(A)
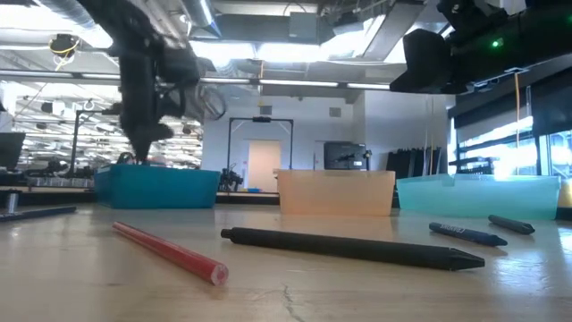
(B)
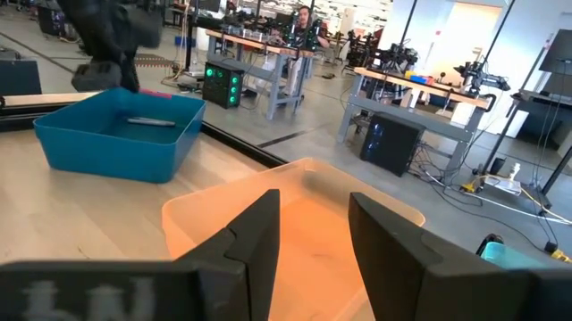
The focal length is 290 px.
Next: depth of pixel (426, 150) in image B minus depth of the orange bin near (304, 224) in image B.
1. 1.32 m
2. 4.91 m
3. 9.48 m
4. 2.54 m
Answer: 4. 2.54 m
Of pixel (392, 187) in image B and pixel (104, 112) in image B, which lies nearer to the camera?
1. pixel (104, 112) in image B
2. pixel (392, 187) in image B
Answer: 1. pixel (104, 112) in image B
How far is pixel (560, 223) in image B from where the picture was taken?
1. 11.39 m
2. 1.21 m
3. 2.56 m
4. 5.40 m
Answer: 3. 2.56 m
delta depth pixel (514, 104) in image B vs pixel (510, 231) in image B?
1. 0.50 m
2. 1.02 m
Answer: 1. 0.50 m
